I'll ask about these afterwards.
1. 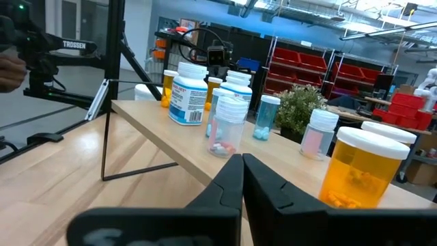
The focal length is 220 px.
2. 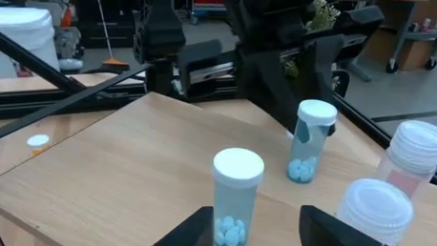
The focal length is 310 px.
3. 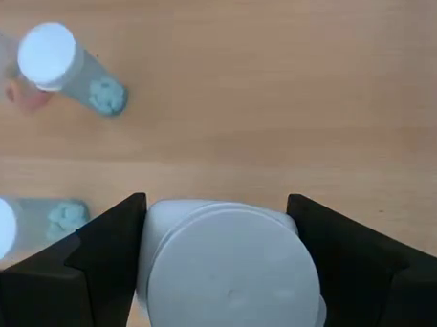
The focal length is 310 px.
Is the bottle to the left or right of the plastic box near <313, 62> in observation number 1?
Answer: left
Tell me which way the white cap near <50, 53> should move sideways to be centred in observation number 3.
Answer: right
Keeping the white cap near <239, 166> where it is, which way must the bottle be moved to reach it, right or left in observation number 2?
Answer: left
